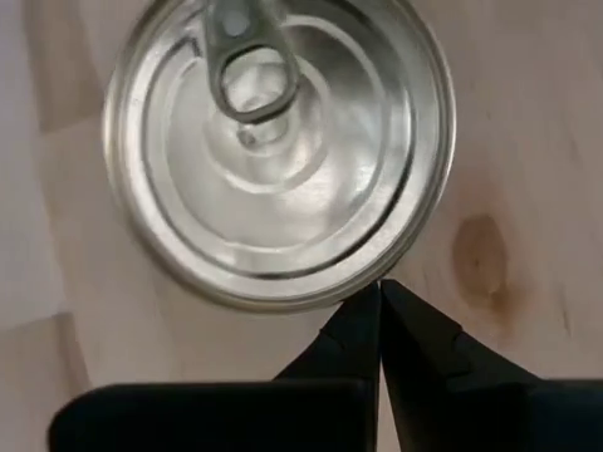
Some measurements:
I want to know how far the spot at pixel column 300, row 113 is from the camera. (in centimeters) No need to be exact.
Roughly 11 cm from the viewpoint.

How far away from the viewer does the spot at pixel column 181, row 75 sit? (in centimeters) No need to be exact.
About 11 cm.

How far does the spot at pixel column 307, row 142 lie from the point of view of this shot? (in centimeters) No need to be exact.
Close to 11 cm.

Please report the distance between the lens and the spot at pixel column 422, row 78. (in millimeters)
That's 105 mm.

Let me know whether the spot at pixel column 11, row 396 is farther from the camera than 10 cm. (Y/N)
Y

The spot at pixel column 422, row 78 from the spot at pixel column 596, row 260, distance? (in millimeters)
Close to 74 mm.

